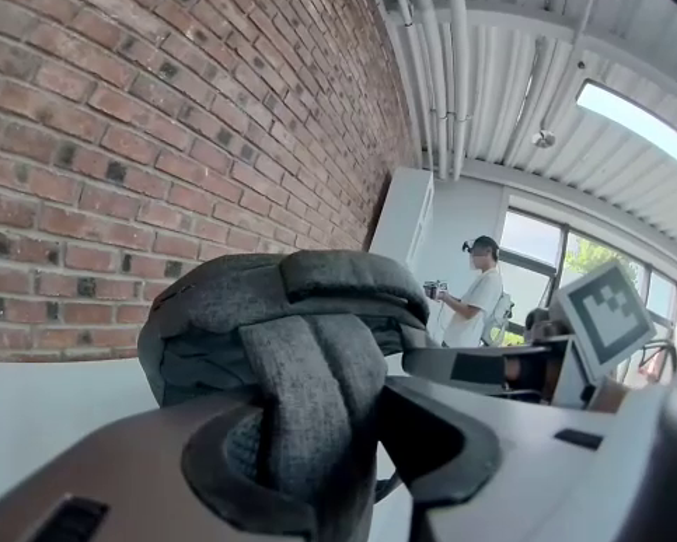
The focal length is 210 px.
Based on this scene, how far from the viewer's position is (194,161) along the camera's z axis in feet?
1.32

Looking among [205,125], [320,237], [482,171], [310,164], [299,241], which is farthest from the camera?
[482,171]

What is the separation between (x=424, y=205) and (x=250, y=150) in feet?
3.77

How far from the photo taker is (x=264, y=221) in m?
0.66

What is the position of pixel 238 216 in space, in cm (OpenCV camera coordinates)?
(-28.6, -15.8, 56.7)

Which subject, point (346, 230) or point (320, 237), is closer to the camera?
point (320, 237)

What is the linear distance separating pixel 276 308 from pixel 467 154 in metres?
3.11

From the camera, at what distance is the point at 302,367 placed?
0.09 meters

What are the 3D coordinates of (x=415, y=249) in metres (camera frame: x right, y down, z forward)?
(0.587, -0.161, 1.555)

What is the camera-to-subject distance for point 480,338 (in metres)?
1.33

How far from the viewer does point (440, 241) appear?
237.4 cm

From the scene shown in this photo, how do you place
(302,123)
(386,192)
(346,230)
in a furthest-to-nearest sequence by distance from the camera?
(386,192) > (346,230) > (302,123)

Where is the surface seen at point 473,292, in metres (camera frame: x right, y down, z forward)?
(0.975, 0.151, 1.380)

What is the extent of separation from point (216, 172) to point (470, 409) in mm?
613

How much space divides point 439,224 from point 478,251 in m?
1.06

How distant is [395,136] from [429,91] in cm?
45.6

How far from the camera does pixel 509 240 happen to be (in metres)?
2.38

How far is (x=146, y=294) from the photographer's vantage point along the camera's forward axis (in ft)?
1.28

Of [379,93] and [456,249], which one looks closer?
[379,93]

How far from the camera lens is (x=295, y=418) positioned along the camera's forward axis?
8.0 cm

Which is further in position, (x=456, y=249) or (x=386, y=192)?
(x=456, y=249)

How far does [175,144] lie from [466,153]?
2.97 metres

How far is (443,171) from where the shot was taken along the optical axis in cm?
217.3
